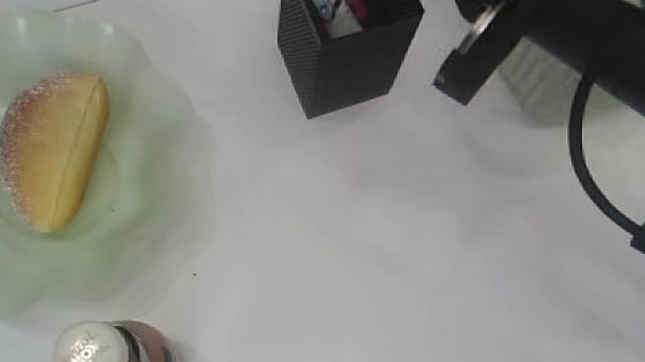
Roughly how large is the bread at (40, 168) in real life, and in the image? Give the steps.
Real size ≈ 10.5 cm
Opposite edges: (25, 220), (69, 74)
Size in pixels = √((69 − 25)² + (220 − 74)²) = 152 px
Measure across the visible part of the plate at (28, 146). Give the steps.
Real size ≈ 20.7 cm
Opposite edges: (2, 13), (60, 299)
Size in pixels = √((60 − 2)² + (299 − 13)²) = 292 px
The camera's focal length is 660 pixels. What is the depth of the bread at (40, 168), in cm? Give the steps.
Depth = focal length × real size ÷ size in pixels = 660 × 10.5 ÷ 152 = 45.6 cm
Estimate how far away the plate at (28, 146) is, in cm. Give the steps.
Depth = focal length × real size ÷ size in pixels = 660 × 20.7 ÷ 292 = 46.8 cm
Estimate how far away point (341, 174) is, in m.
0.509
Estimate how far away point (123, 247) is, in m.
0.465
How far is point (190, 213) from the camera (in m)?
0.495
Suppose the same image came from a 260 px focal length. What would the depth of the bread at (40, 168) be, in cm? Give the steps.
Depth = focal length × real size ÷ size in pixels = 260 × 10.5 ÷ 152 = 18.0 cm
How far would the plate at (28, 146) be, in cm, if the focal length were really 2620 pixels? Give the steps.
Depth = focal length × real size ÷ size in pixels = 2620 × 20.7 ÷ 292 = 185.7 cm
